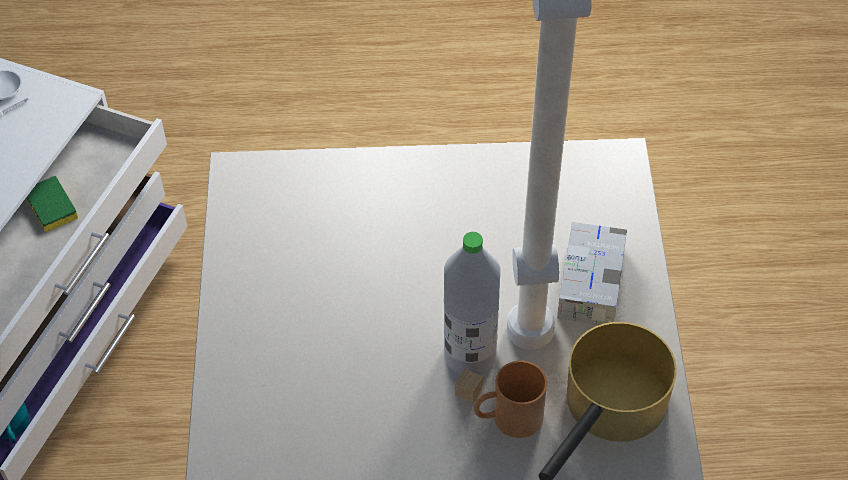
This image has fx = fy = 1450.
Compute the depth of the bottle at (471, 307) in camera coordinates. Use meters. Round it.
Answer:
2.2 m.
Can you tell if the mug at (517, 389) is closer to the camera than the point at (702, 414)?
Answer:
Yep.
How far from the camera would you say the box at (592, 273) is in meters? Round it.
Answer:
2.5 m.
